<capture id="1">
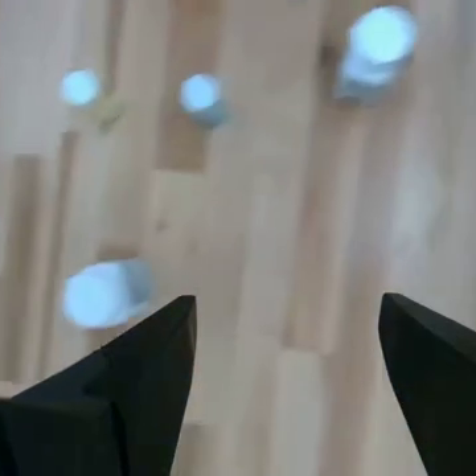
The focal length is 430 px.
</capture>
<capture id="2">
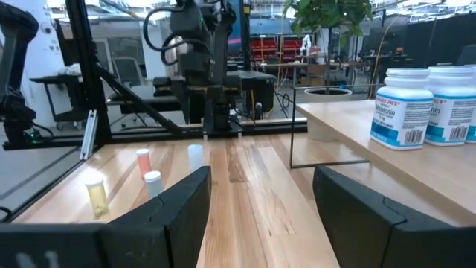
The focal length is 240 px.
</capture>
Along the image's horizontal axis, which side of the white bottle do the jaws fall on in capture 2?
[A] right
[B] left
B
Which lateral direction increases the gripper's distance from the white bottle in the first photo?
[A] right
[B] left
B
